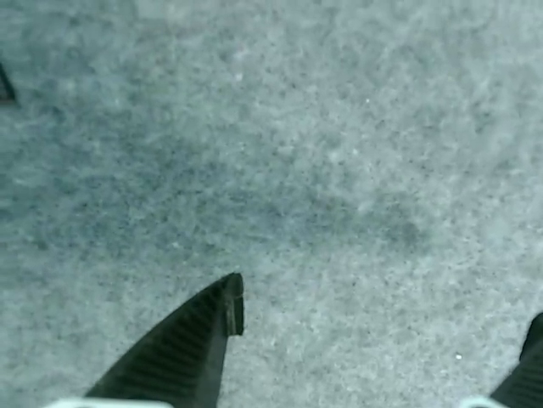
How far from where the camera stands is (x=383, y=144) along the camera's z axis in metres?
0.13

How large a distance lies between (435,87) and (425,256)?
0.06 meters

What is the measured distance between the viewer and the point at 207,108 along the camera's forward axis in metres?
0.13

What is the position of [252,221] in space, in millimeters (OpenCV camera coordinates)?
(-10, 6, 135)

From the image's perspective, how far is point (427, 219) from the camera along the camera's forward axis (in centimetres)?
13.9

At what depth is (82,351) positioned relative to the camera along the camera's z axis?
0.14 m

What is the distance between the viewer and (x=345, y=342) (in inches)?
5.64

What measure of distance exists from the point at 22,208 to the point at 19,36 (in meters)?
0.06

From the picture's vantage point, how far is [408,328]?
144 millimetres

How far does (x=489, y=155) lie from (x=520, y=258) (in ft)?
0.13

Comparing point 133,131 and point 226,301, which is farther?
point 133,131

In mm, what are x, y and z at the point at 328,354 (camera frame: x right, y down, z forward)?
(17, 56, 143)

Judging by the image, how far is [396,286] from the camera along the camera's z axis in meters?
0.14

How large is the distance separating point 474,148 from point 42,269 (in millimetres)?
157

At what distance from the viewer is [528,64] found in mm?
134

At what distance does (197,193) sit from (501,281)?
0.12m

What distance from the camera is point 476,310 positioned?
0.14 m

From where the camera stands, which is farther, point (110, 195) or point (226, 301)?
point (110, 195)

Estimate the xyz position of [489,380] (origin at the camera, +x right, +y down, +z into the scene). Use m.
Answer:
(0.080, 0.068, 0.149)

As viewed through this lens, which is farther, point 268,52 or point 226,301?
point 268,52
